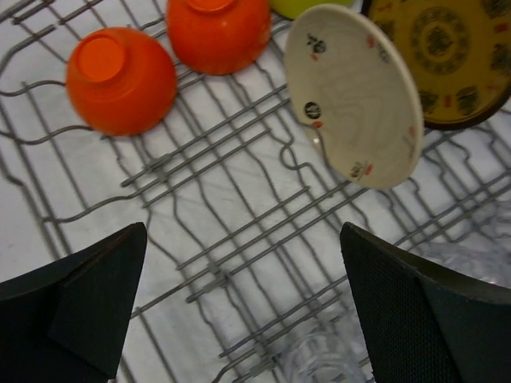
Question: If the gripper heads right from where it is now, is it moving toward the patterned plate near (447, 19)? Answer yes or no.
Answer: yes

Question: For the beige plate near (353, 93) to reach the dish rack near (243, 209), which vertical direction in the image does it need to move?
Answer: down

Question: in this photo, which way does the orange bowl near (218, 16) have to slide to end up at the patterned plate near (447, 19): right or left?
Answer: right

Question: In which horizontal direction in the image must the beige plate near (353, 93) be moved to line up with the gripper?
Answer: left

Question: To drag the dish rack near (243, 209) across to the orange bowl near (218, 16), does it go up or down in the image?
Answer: up

